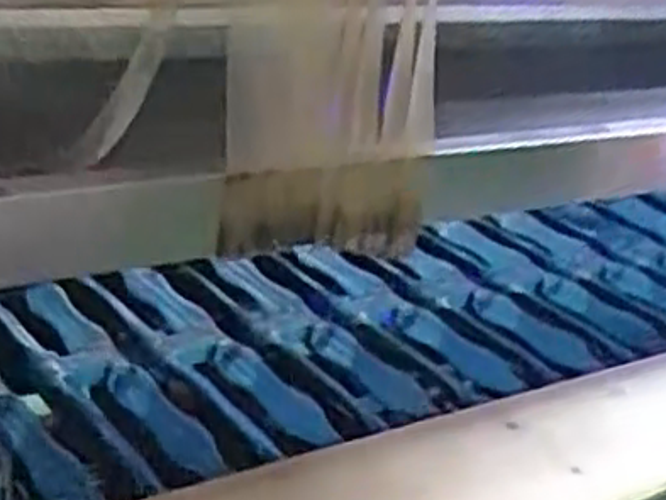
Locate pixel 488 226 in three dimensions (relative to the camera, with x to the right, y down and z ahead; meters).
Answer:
(0.297, -0.045, 2.160)

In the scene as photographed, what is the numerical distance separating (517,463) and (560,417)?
0.155m

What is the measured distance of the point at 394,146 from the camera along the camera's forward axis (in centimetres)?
119.5

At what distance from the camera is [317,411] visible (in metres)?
1.674

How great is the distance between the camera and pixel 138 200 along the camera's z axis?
3.208 feet

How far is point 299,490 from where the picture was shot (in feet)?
3.917

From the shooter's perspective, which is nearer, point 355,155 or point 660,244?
point 355,155

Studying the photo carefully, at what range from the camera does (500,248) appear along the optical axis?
2.079 meters

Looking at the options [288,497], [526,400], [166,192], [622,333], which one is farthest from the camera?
[622,333]

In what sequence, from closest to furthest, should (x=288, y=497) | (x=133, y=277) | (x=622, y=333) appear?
1. (x=288, y=497)
2. (x=133, y=277)
3. (x=622, y=333)

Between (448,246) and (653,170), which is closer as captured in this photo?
(653,170)

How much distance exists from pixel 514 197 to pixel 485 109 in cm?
12.2

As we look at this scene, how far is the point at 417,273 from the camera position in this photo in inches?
73.38

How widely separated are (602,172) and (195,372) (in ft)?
2.137

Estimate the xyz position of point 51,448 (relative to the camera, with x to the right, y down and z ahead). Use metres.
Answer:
(-0.366, 0.258, 1.384)

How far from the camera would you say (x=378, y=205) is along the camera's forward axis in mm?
1152

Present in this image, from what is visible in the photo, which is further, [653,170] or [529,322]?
[529,322]

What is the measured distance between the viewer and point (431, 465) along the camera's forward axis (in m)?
1.270

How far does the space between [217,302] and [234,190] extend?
0.782 metres

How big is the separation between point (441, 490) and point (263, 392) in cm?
48.9

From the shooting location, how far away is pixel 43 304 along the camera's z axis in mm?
1661

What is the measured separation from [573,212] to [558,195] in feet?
2.921

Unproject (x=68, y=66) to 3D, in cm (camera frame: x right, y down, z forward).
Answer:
(-33.8, -23.5, 137.8)
